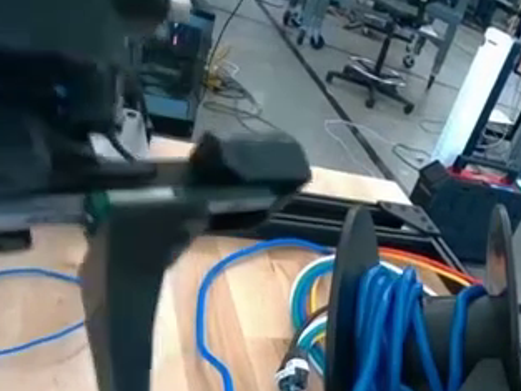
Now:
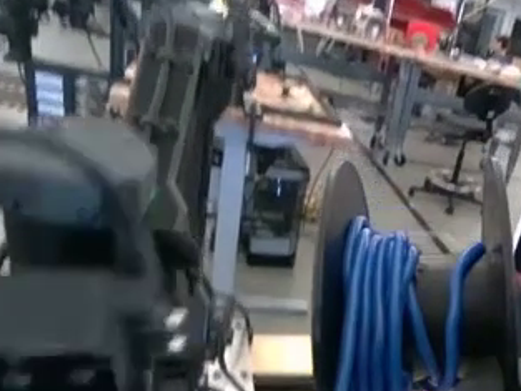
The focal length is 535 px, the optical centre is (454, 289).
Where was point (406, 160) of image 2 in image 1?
[324, 43]
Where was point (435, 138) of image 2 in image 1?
[355, 27]
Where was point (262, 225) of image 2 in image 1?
[153, 81]
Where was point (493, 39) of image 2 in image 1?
out of view
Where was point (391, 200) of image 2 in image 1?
[309, 85]
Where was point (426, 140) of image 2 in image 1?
[346, 28]
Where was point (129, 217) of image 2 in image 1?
moved
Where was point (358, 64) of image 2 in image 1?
out of view
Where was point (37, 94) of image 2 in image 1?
out of view
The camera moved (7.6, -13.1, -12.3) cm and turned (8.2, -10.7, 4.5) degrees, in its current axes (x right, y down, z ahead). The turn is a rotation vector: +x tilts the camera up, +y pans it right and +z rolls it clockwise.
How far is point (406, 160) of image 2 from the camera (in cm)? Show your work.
In image 1: (324, 43)
Lens distortion: small
With the camera's turn undone = (324, 43) rotated by (-8.2, 10.7, -4.5) degrees = (416, 142)
Shift in y = 142 − 160 = -18 px
Pixels from centre = 142 − 289 = -147 px
Depth = (focal length × move down − pixels from centre × move ahead) / shift = (535 × (-13.1) − (-147) × (-12.3)) / (-18) = (-7008.5 − 1808.1) / (-18) = -8816.6 / (-18) = 489.8 cm
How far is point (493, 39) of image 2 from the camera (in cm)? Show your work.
In image 1: out of view, so can't triangulate
Depth by eye ≈ 492.7 cm
